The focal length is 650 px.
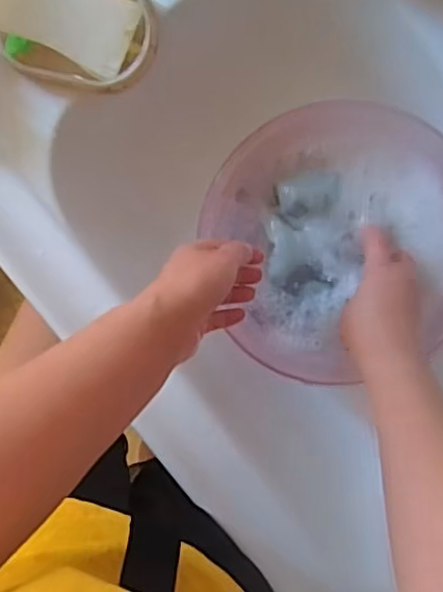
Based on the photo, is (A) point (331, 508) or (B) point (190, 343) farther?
(A) point (331, 508)

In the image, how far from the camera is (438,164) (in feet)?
1.874

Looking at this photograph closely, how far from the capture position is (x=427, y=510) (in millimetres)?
386

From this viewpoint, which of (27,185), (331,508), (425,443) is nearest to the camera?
(425,443)

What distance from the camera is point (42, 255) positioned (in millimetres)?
524

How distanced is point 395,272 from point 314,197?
9.7 cm

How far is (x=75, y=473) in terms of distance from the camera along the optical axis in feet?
1.151

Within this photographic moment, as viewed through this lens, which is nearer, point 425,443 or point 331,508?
point 425,443

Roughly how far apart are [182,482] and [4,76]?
0.368 meters

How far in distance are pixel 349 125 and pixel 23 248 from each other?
300 mm

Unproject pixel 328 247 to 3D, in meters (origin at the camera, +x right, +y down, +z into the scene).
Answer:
(0.094, -0.044, 0.599)

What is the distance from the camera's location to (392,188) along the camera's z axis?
588mm

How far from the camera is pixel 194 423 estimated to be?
559mm

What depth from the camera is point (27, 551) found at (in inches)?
15.41

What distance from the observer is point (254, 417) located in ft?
1.891

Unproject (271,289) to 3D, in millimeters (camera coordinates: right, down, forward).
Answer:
(45, -5, 614)

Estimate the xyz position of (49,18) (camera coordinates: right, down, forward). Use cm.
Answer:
(-12.6, -20.1, 46.4)

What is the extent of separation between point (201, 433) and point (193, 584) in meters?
0.162

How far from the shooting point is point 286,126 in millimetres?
583

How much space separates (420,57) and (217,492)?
388mm

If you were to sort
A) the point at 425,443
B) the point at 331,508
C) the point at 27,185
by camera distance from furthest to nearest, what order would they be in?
1. the point at 331,508
2. the point at 27,185
3. the point at 425,443

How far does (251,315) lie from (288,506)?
175 mm
